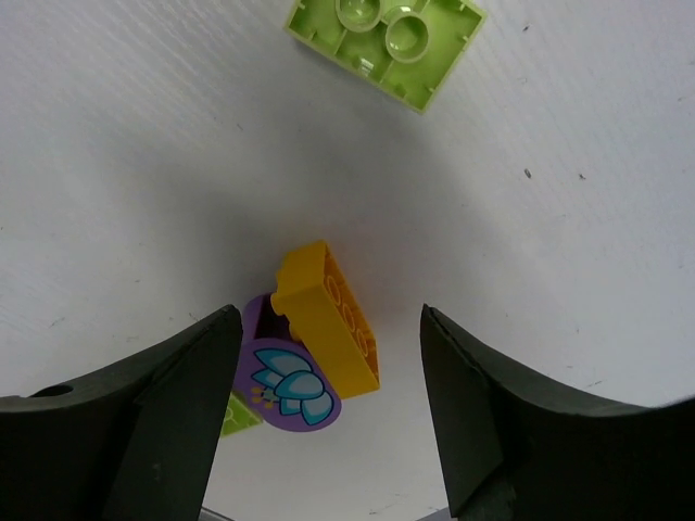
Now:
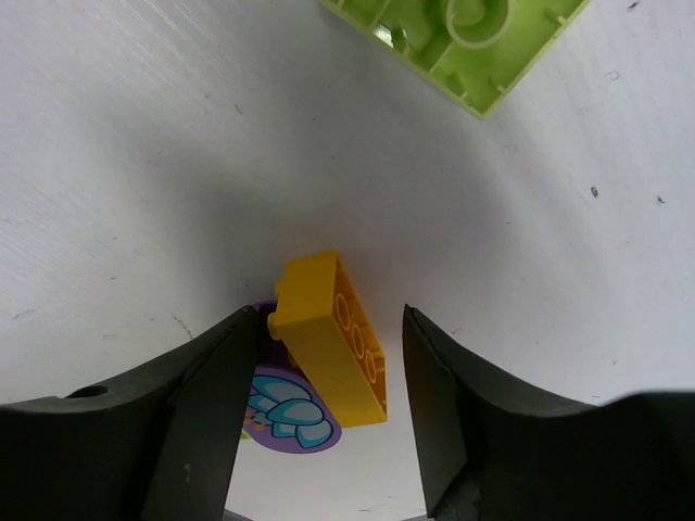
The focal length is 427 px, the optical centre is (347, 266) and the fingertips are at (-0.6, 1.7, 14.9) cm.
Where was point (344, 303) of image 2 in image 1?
[335, 286]
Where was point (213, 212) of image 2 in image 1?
[219, 216]
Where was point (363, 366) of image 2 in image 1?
[356, 340]
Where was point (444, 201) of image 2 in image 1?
[408, 189]
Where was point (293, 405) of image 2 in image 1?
[297, 378]
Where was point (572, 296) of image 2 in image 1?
[529, 268]
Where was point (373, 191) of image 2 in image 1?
[350, 186]
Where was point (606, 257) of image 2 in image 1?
[549, 230]
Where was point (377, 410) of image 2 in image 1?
[370, 379]
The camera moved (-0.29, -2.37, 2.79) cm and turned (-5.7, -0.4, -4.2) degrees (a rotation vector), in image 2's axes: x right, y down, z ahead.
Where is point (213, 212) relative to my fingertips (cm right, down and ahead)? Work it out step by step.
Match in image 1: (219, 216)
Lens distortion: small
With the camera's turn undone = (219, 216) rotated by (5.7, 0.4, 4.2) degrees = (226, 163)
Shift in y = 163 − 212 = -49 px
Pixels from centre = 163 − 266 = -103 px
Depth = (focal length × move down − pixels from centre × move ahead) / shift = (427 × (-2.37) − (-103) × 2.79) / (-49) = (-1011.99 − (-287.37)) / (-49) = -724.62 / (-49) = 14.8 cm
Right of the camera = (x − centre x) × depth / focal length = (213 − 347) × 14.8 / 427 = -4.6 cm
Down from the camera = (y − centre y) × depth / focal length = (212 − 266) × 14.8 / 427 = -1.9 cm
Offset = (right, down, depth) − fingertips = (-4.6, -1.9, 14.8) − (-0.6, 1.7, 14.9) = (-4.0, -3.6, -0.1) cm
Between the fingers? no
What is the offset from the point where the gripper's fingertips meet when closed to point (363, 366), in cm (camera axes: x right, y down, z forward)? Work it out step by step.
Match in image 1: (356, 340)
Lens distortion: small
With the camera's turn undone = (356, 340) rotated by (5.7, 0.4, 4.2) degrees = (355, 297)
Shift in y = 297 − 366 = -69 px
Pixels from centre = 297 − 266 = 31 px
Depth = (focal length × move down − pixels from centre × move ahead) / shift = (427 × (-2.37) − 31 × 2.79) / (-69) = (-1011.99 − 86.49) / (-69) = -1098.48 / (-69) = 15.9 cm
Right of the camera = (x − centre x) × depth / focal length = (363 − 347) × 15.9 / 427 = 0.6 cm
Down from the camera = (y − centre y) × depth / focal length = (366 − 266) × 15.9 / 427 = 3.7 cm
Offset = (right, down, depth) − fingertips = (0.6, 3.7, 15.9) − (-0.6, 1.7, 14.9) = (1.2, 2.0, 1.0) cm
Between the fingers? no
